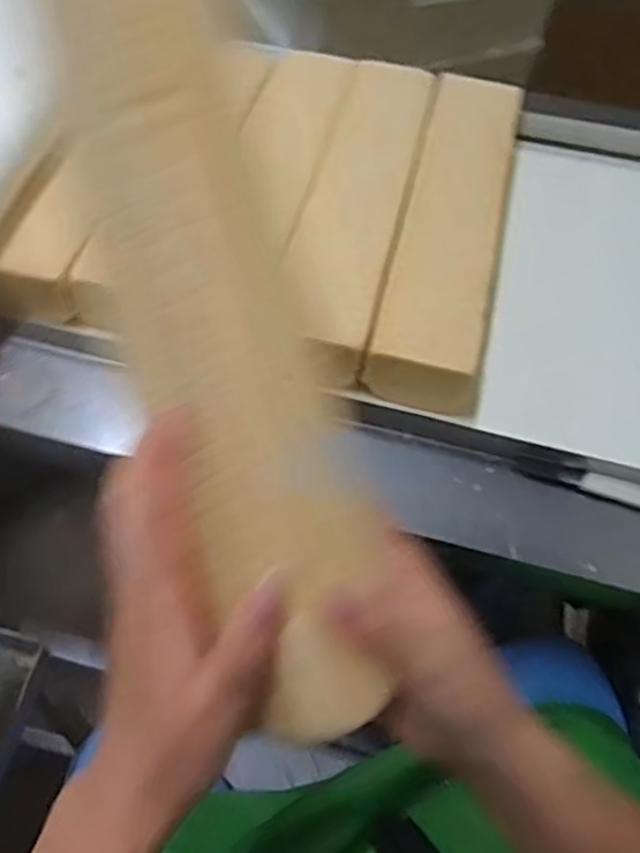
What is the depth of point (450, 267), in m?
0.594
